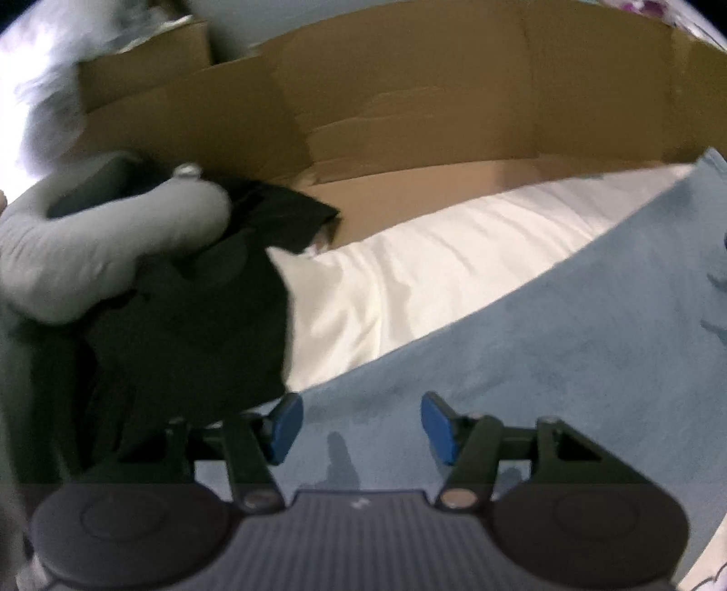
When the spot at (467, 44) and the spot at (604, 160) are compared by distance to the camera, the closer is the spot at (467, 44).
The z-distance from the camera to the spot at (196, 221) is 26.1 centimeters.
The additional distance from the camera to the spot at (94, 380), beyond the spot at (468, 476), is 14.7 centimeters.
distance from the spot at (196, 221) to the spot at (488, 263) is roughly 26.6 centimeters
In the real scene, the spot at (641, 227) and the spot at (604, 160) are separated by 15.9 centimeters, point to point.
